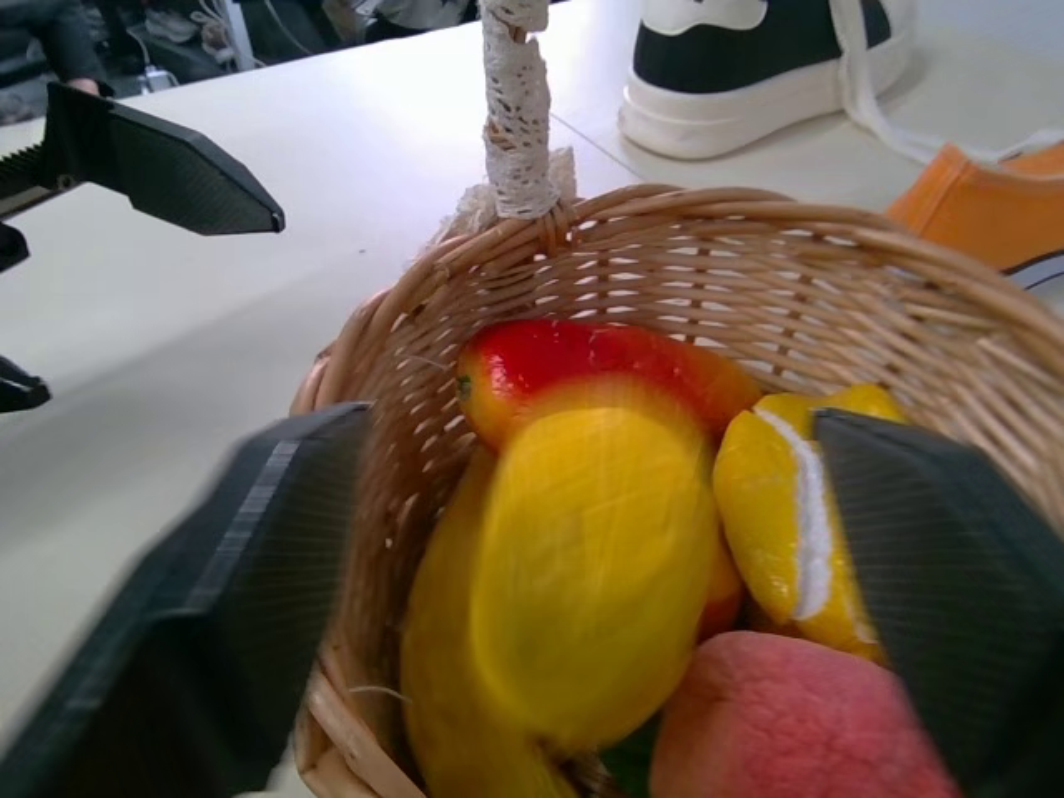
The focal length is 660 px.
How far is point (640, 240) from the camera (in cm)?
20.9
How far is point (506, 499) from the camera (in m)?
0.14
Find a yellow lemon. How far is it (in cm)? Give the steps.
Location: (600, 549)
Opposite edges: (484, 527), (704, 604)
Span in pixels = √((704 − 484)² + (604 − 527)²) = 233 px
True span ≈ 5.0 cm
Distance from the camera = focal length × true span ÷ span in pixels = 660 × 5.0 ÷ 233 = 14.2 cm
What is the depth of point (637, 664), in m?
0.13
